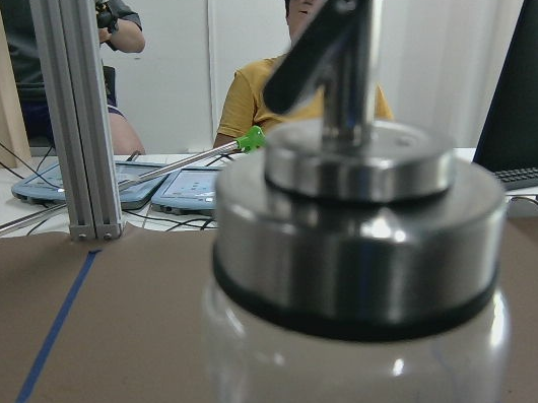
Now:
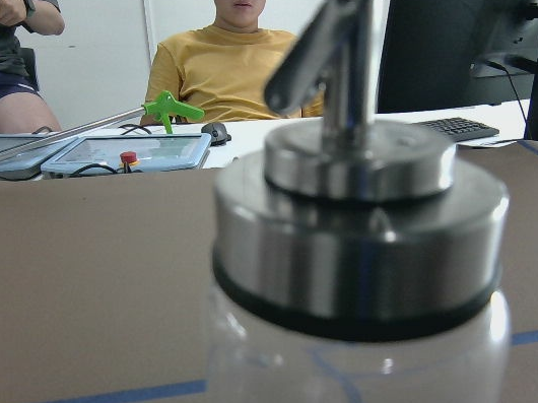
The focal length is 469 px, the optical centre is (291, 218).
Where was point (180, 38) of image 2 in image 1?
[257, 66]
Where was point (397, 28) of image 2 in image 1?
[504, 98]
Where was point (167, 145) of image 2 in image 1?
hidden
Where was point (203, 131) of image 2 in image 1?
hidden
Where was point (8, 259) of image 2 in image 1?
[201, 319]
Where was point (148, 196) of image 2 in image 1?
hidden
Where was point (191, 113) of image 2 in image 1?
hidden
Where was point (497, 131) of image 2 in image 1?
out of view
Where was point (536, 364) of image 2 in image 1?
out of view
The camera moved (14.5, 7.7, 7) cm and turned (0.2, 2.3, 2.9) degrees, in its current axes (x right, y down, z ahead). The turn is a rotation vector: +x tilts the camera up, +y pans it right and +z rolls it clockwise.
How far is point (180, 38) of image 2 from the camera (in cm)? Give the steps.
In image 1: (257, 66)
Lens distortion: small
With the camera's turn undone = (257, 66) rotated by (-0.2, -2.3, -2.9) degrees = (230, 70)
Parallax in x = 230 - 180 = 50 px
Pixels from centre = 230 - 291 = -61 px
Depth = (focal length * move right - pixels from centre * move ahead) / parallax = (469 * 14.5 - (-61) * 7) / 50 = (6800.5 - (-427)) / 50 = 7227.5 / 50 = 144.6 cm
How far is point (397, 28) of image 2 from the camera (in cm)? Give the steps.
In image 1: (504, 98)
Lens distortion: small
With the camera's turn undone = (504, 98) rotated by (-0.2, -2.3, -2.9) degrees = (475, 92)
Parallax in x = 475 - 397 = 78 px
Pixels from centre = 475 - 291 = 184 px
Depth = (focal length * move right - pixels from centre * move ahead) / parallax = (469 * 14.5 - 184 * 7) / 78 = (6800.5 - 1288) / 78 = 5512.5 / 78 = 70.7 cm
